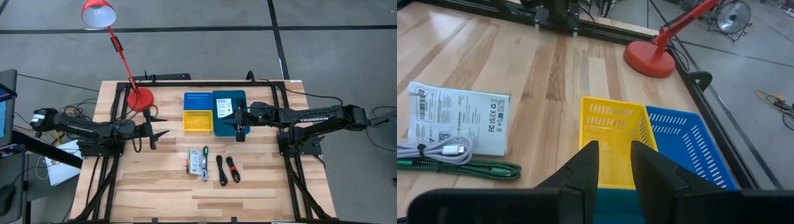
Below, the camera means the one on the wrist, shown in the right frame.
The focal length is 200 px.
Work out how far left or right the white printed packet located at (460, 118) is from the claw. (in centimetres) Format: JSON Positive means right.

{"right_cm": -19}

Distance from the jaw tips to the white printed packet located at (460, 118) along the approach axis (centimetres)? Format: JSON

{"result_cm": 14}

